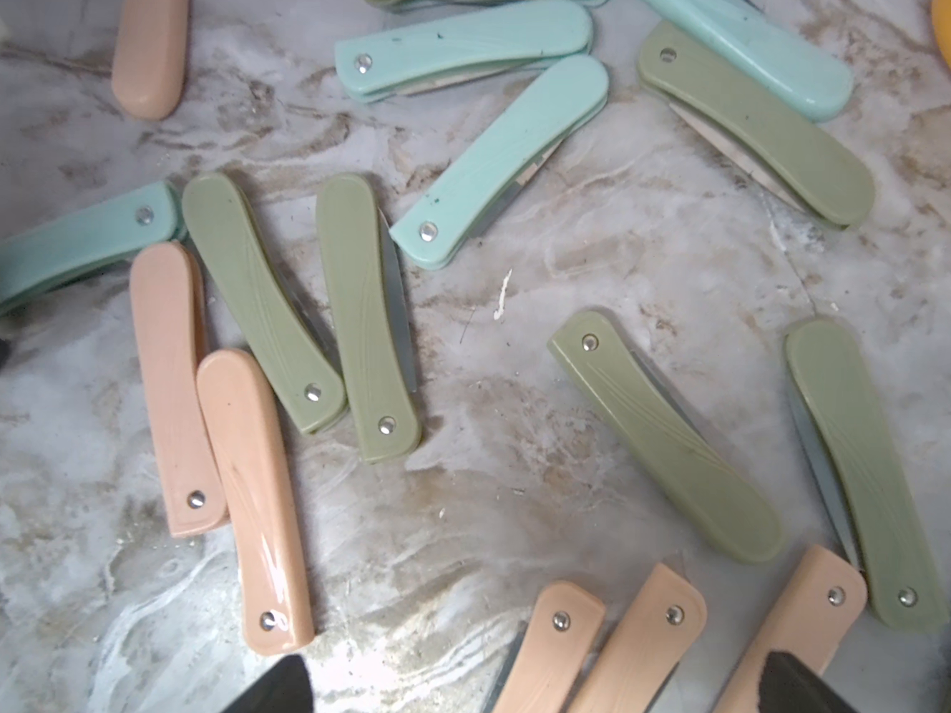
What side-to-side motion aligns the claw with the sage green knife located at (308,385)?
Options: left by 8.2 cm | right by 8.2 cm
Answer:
left by 8.2 cm
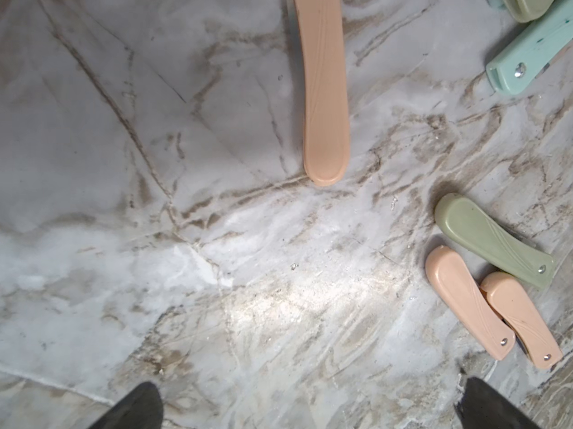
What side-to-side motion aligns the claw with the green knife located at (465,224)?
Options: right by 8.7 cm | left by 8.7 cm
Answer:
right by 8.7 cm
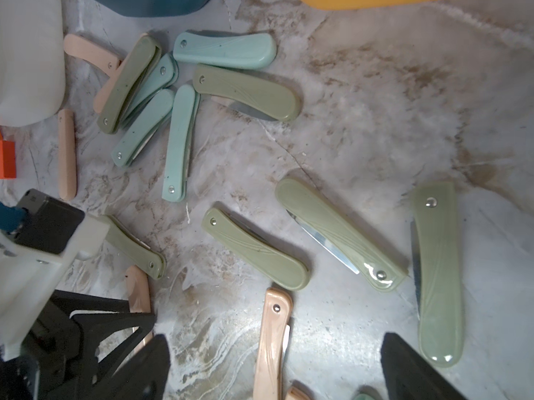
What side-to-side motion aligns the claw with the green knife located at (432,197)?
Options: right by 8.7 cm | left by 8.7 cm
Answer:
right by 8.7 cm
